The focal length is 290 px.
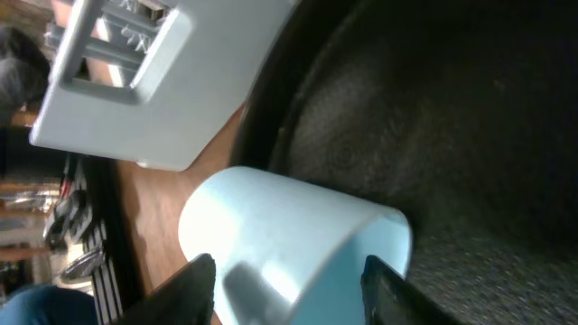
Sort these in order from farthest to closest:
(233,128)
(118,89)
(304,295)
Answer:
(233,128) → (118,89) → (304,295)

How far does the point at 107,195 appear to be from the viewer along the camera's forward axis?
313 millimetres

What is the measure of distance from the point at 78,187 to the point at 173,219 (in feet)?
0.472

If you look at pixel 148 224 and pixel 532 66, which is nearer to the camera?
pixel 532 66

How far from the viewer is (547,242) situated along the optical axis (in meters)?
0.104

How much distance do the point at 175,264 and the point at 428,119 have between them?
0.226m

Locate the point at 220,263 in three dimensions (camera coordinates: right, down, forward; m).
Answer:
(-0.022, 0.035, 0.100)

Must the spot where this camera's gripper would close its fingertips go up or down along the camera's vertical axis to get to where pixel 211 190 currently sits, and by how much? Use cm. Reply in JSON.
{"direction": "up", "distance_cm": 2.2}

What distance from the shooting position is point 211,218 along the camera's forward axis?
0.385 ft

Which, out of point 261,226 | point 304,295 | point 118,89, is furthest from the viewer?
point 118,89

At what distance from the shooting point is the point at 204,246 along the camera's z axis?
11.2 centimetres

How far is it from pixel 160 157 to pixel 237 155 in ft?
0.242

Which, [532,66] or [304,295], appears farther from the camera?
[532,66]

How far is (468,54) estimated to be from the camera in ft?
0.400

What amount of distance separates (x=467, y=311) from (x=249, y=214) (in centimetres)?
9.7

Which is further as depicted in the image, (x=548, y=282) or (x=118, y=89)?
(x=118, y=89)

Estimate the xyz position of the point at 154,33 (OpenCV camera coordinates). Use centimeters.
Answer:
(-6.7, -6.6, 14.9)

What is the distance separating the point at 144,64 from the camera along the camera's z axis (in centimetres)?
15.6

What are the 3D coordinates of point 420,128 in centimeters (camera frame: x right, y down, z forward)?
(6.1, -1.5, 13.3)

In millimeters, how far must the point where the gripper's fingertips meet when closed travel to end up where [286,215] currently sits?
17

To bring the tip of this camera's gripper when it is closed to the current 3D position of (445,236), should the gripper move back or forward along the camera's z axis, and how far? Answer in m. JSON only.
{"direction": "forward", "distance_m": 0.029}

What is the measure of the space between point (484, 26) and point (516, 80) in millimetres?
26

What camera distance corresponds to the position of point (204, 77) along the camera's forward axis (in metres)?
0.173

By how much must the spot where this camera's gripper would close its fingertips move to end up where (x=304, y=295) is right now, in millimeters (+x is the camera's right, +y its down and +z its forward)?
(5, 1, -17)

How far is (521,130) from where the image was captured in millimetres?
110

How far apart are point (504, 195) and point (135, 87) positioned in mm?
183

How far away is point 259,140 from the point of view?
18.0 centimetres
